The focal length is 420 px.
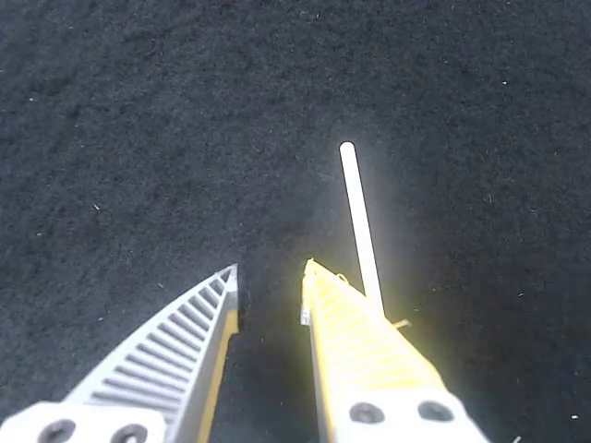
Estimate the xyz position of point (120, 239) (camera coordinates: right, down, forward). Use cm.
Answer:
(-6.8, 0.7, 16.4)

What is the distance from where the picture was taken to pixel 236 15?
20.6 cm

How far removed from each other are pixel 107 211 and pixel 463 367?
153 millimetres

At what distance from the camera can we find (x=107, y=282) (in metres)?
0.158

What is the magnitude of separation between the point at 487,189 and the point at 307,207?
84 millimetres

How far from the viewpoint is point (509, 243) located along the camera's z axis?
0.184 meters

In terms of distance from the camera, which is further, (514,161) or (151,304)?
(514,161)

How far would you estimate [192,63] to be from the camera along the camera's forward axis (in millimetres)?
193

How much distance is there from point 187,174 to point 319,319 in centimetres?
9.5

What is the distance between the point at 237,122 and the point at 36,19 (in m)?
0.101

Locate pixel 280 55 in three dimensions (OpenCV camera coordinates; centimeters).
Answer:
(-0.7, -8.0, 20.2)

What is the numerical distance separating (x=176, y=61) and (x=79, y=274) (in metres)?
0.103

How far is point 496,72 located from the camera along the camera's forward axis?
0.709 feet

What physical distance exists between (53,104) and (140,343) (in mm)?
131

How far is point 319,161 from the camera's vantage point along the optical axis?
0.613ft

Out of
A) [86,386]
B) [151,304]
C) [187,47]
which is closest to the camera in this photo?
[86,386]

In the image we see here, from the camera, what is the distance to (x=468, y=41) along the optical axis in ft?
0.727

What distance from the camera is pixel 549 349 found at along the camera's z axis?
0.560 ft

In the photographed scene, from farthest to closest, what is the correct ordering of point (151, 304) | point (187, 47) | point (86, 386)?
point (187, 47) > point (151, 304) > point (86, 386)

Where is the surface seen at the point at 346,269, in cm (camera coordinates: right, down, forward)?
(2.1, 2.0, 17.2)

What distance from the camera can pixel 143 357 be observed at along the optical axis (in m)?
0.092

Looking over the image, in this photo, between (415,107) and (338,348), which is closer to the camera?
(338,348)

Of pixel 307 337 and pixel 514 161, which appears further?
pixel 514 161
